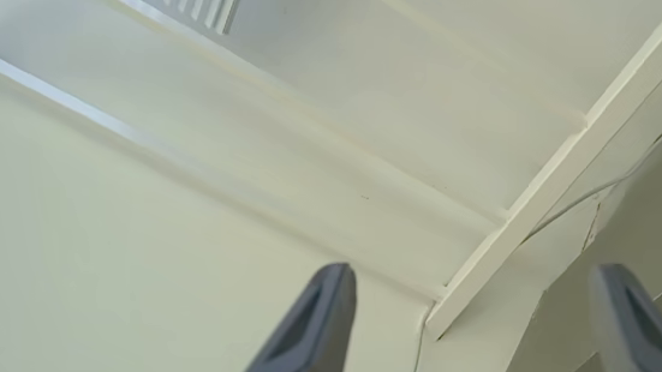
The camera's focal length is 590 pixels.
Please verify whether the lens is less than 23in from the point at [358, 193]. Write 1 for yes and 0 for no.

0

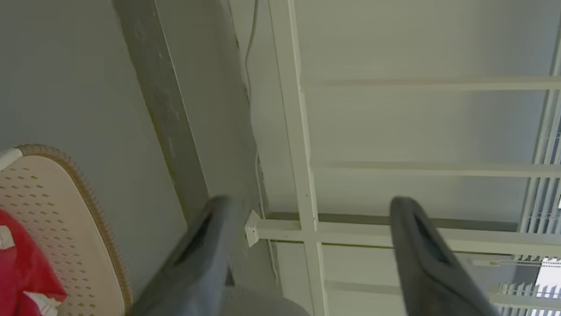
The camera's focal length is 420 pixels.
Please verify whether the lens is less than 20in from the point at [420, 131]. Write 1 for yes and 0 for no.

0

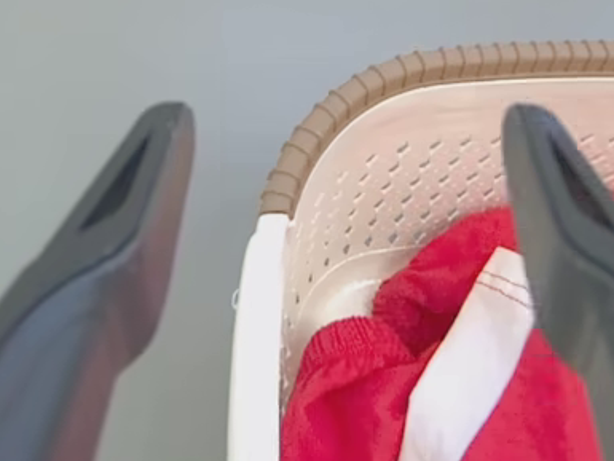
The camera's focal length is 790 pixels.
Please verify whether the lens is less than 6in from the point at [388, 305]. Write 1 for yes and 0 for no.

0

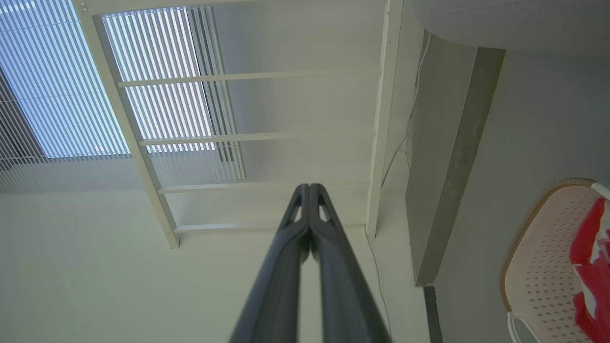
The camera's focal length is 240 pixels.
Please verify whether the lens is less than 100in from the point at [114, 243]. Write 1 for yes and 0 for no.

1

